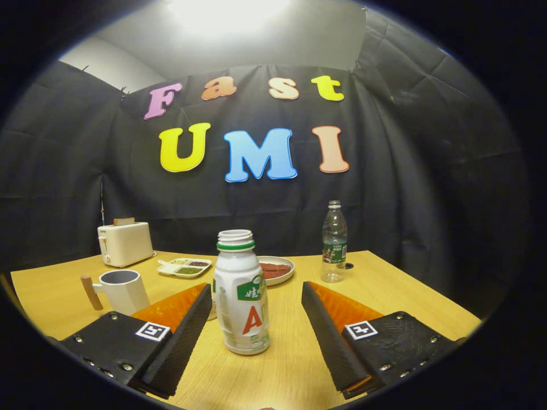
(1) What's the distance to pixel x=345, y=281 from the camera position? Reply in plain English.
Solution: Pixel x=345, y=281 sits about 0.420 metres away.
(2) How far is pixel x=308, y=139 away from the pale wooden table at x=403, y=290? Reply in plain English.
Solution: 0.886 metres or so.
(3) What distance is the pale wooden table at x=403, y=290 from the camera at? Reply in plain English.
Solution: Looks like 0.296 metres.
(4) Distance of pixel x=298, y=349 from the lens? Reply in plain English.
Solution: Somewhere near 0.182 metres.
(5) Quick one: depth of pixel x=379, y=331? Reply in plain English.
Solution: About 0.058 metres from the camera.
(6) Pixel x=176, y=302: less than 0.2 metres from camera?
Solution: yes
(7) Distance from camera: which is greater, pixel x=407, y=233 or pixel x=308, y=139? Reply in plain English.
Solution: Pixel x=308, y=139 sits farther back.
